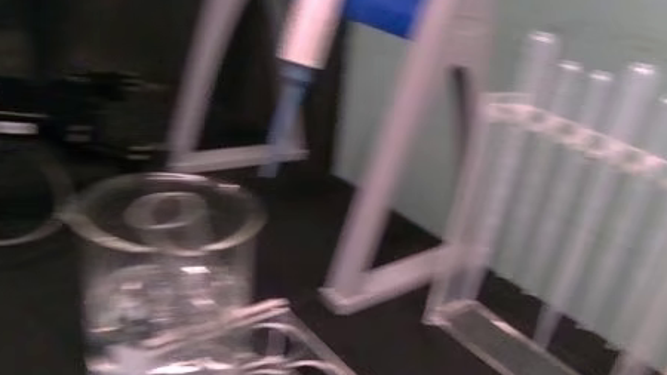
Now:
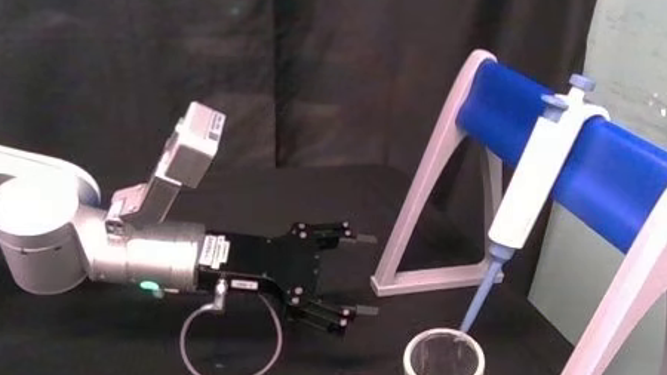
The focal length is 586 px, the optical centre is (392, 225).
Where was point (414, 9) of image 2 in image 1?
out of view
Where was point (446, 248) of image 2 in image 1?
[244, 135]
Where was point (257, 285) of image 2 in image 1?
[32, 128]
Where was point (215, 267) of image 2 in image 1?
out of view
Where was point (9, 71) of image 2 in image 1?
out of view
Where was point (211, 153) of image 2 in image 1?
out of view
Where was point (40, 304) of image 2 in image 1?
out of view
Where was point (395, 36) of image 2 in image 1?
out of view
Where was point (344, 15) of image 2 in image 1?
out of view
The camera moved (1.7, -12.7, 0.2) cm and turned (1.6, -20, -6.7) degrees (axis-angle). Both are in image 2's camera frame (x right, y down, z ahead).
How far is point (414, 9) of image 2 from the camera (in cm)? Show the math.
In image 1: out of view, so can't triangulate
Estimated depth ≈ 85.7 cm
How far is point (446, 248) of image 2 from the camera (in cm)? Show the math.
In image 1: (244, 135)
Lens distortion: small
Without the rotation = (244, 135) rotated by (-1.6, 20, 6.7) degrees = (462, 149)
Parallax in y = 149 − 248 = -99 px
Pixels from centre = 149 − 225 = -76 px
Depth = (focal length × move down − pixels from centre × move ahead) ÷ parallax = (586 × (-12.7) − (-76) × 0.2) ÷ (-99) = (-7442.2 − (-15.2)) ÷ (-99) = -7427 ÷ (-99) = 75.0 cm
